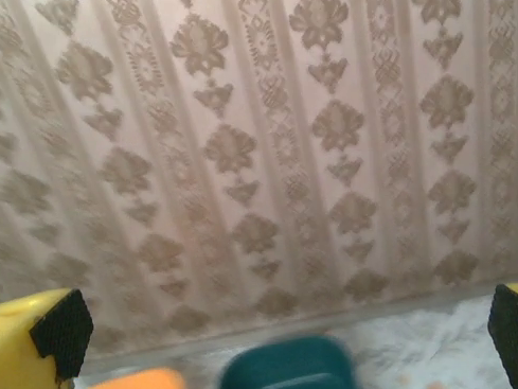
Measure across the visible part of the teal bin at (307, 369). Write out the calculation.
True size ≈ 15.2 cm
Edges: (226, 369), (352, 369)
Size in the image = 352 - 226 = 126 px
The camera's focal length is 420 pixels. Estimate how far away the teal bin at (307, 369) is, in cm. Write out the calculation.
Distance from the camera = focal length × true size / size in the image = 420 × 15.2 / 126 = 50.7 cm
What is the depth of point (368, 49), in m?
0.491
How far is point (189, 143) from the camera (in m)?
0.527
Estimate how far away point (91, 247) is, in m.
0.583
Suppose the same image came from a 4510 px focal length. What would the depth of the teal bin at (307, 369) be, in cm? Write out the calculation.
Distance from the camera = focal length × true size / size in the image = 4510 × 15.2 / 126 = 544.1 cm
